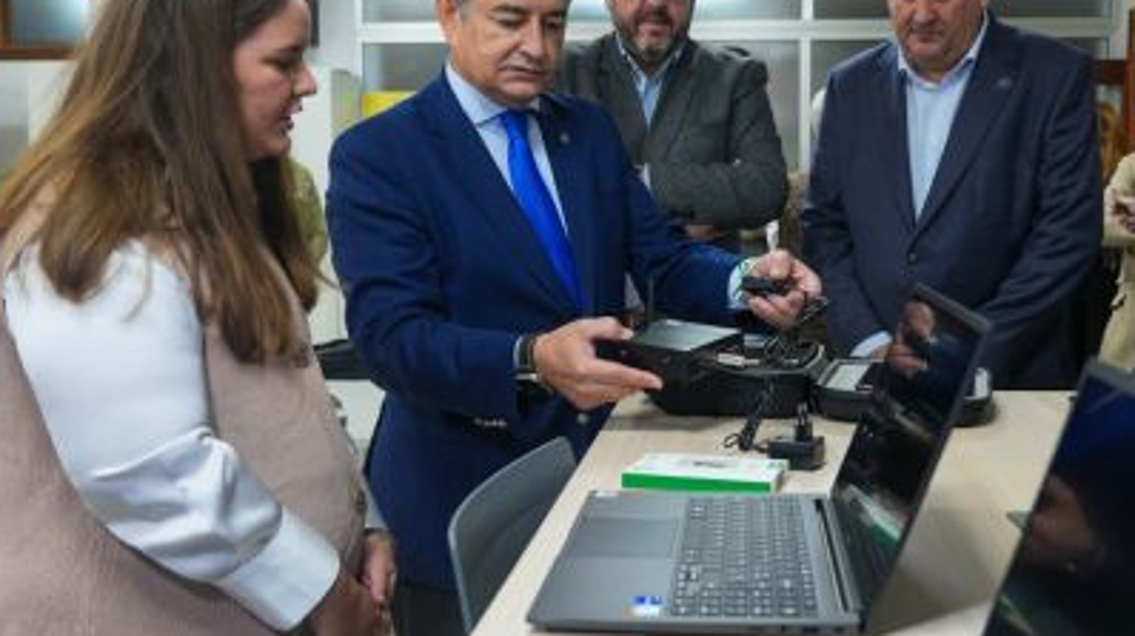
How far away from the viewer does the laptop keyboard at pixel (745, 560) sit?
approximately 1.39 metres
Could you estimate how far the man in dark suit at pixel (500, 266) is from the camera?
approximately 1.78 metres
